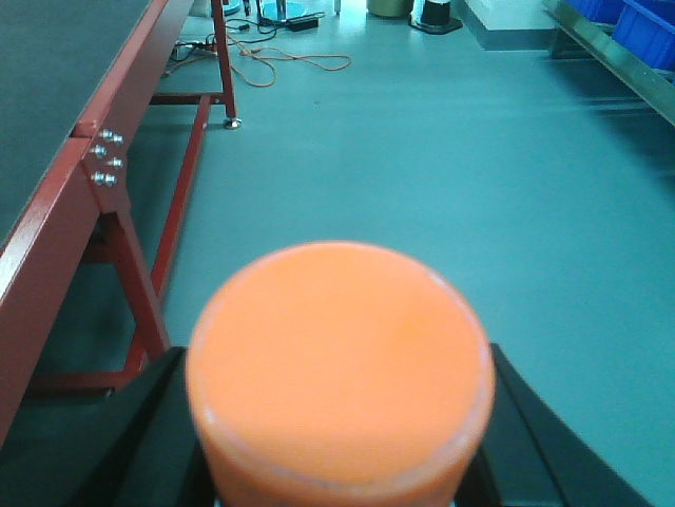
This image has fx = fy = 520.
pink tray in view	no
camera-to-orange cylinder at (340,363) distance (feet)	0.3
